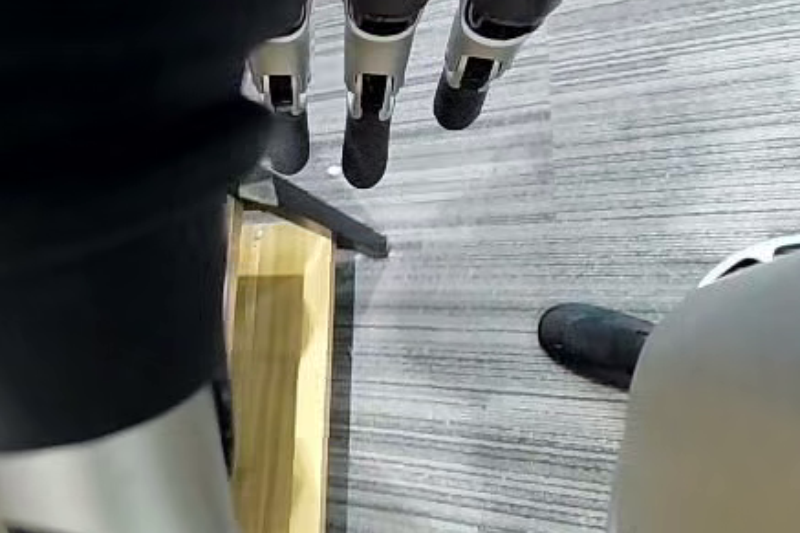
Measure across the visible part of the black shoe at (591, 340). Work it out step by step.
Actual span ≈ 6.5 cm
Endpoints: (580, 374), (602, 308)
Span in the image = √((602 - 580)² + (374 - 308)²) = 70 px
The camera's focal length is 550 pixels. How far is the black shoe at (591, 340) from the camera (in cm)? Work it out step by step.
Distance from the camera = focal length · actual span / span in the image = 550 · 6.5 / 70 = 51.1 cm
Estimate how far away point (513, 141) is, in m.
0.601
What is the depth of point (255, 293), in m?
0.560
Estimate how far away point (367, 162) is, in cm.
18.6
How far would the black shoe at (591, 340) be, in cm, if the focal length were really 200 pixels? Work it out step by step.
Distance from the camera = focal length · actual span / span in the image = 200 · 6.5 / 70 = 18.6 cm
